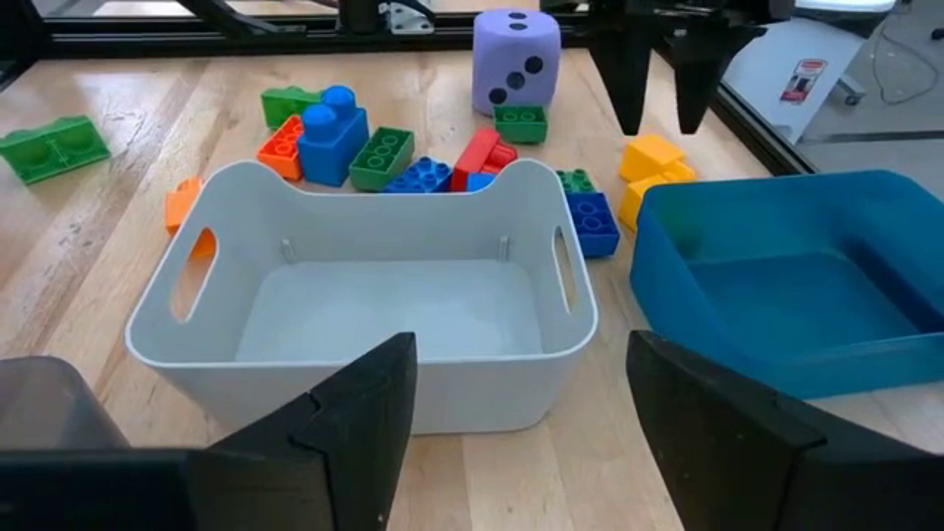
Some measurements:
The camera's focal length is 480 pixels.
**Question:** Between the blue brick at pixel [332, 140] and the purple die, which object is the closer one to the gripper's fingertips?
**Answer:** the blue brick

**Question:** Looking at the image, are the gripper's fingertips to the left or to the right of the orange brick at pixel [276, 155]?
**Answer:** right

**Question:** Toward the purple die in the image: is the orange brick at pixel [276, 155] moved up or down?
**Answer:** up

**Question:** would the gripper's fingertips end up beyond the orange brick at pixel [276, 155] after going 20 centimetres forward? (yes/no)
**Answer:** no

